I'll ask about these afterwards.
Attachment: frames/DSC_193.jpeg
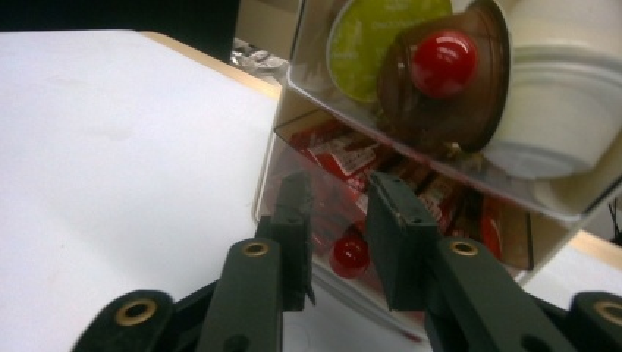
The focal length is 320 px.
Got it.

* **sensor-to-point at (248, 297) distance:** 52 mm
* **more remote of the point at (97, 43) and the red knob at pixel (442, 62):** the point at (97, 43)
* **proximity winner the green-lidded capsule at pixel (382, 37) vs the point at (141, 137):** the green-lidded capsule at pixel (382, 37)
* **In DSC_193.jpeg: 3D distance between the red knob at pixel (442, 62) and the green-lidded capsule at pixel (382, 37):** 43 mm
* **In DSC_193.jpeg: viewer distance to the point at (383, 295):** 156 mm
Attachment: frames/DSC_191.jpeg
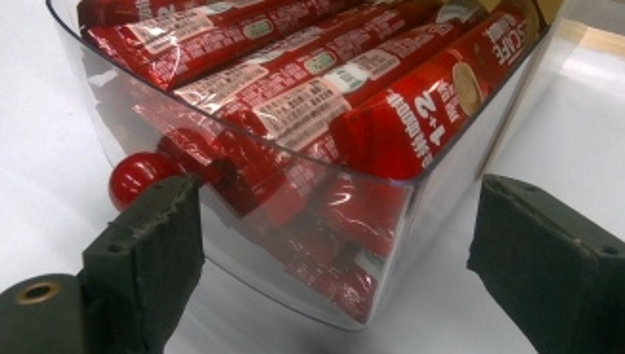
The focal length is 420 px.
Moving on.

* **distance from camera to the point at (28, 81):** 233 mm
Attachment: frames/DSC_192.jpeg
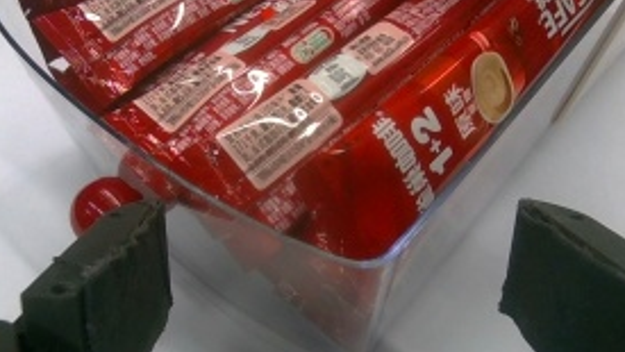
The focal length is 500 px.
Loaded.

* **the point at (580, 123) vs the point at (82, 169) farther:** the point at (580, 123)
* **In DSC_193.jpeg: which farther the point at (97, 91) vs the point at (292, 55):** the point at (97, 91)
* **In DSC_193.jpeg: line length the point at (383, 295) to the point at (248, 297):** 120 mm
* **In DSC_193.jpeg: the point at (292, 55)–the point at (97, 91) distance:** 253 mm
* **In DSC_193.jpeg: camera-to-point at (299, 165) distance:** 151 mm
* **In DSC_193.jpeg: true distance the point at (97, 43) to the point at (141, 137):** 217 mm
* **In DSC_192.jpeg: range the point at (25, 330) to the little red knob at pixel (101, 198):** 40 mm
